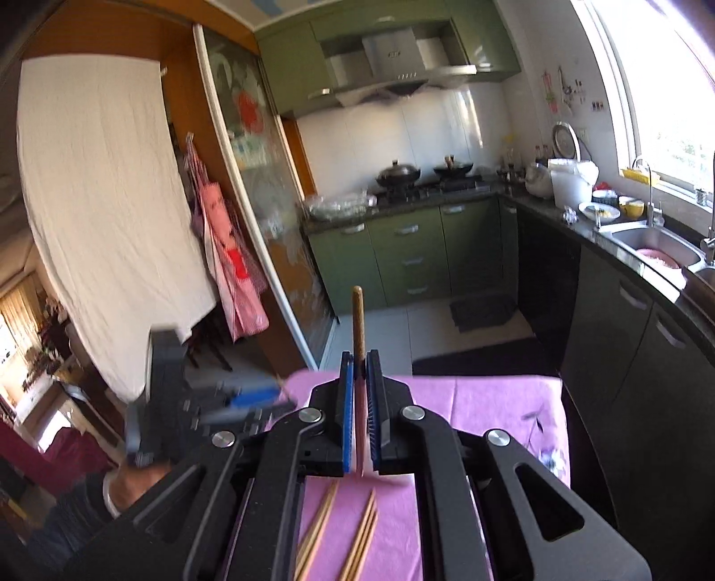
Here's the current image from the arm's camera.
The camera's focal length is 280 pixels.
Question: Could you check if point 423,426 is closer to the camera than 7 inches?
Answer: yes

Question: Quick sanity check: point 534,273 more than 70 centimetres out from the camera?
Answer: yes

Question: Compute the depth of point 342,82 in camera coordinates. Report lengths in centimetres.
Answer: The camera is 165.2 centimetres from point 342,82.

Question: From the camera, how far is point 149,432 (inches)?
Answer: Looks like 5.8 inches.

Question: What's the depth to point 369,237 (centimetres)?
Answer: About 172.9 centimetres.

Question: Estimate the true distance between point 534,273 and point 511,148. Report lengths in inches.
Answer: Approximately 47.3 inches.

